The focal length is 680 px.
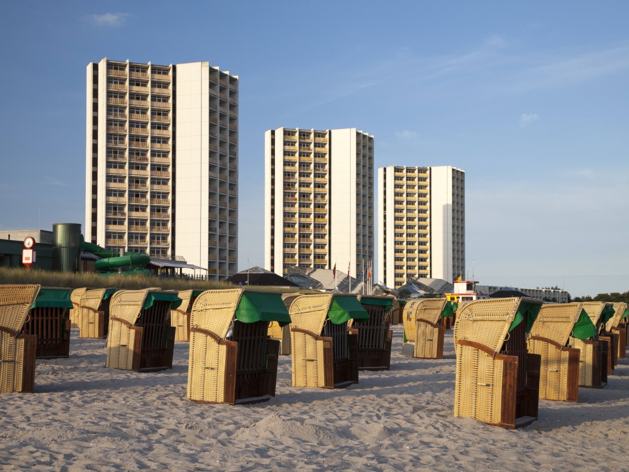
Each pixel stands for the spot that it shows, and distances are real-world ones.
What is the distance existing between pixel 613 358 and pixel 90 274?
32915 mm

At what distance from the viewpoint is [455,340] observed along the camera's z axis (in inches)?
377

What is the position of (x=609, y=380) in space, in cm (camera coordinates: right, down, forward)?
(690, 337, 1590)

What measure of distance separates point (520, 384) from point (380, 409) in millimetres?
2120

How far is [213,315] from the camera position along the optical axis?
33.4 ft

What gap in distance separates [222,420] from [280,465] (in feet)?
7.24

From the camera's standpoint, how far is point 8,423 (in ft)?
25.9

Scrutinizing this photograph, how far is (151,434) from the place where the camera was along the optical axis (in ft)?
25.9

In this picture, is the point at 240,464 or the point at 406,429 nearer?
the point at 240,464

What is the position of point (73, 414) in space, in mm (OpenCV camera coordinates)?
(-3088, 2293, 8723)

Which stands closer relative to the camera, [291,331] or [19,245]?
[291,331]

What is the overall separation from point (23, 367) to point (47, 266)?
151ft

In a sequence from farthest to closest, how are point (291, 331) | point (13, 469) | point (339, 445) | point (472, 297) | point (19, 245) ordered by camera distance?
point (472, 297) > point (19, 245) > point (291, 331) > point (339, 445) > point (13, 469)

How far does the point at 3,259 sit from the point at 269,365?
4608 cm

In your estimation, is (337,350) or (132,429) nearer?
(132,429)

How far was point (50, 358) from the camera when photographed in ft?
50.8

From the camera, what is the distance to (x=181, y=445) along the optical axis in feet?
24.3

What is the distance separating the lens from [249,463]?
676 cm

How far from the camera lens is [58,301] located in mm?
14977

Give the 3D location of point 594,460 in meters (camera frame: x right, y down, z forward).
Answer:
(3.16, 2.54, 7.68)

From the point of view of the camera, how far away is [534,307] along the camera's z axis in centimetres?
966

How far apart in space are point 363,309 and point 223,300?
142 inches

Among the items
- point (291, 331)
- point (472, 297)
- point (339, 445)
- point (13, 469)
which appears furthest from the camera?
point (472, 297)
